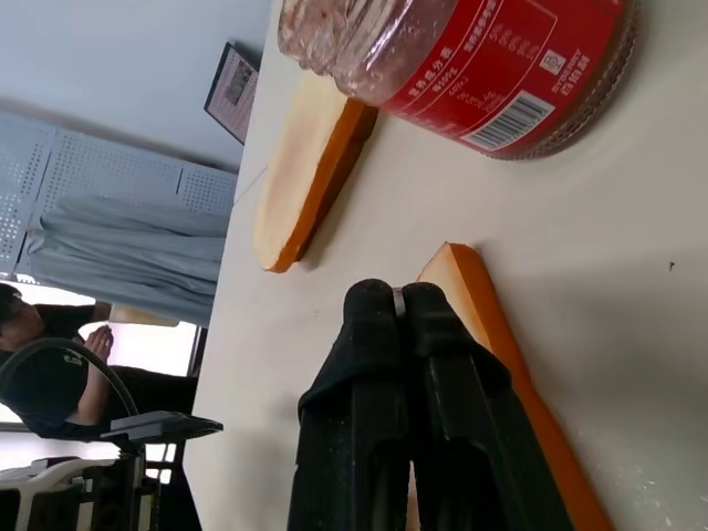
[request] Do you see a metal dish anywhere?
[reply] no
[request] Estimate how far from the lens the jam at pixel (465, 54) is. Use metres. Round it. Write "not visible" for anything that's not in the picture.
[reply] about 0.10 metres
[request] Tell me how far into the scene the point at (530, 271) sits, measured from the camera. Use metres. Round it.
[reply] about 0.13 metres
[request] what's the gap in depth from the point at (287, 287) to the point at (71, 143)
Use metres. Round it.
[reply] about 1.00 metres
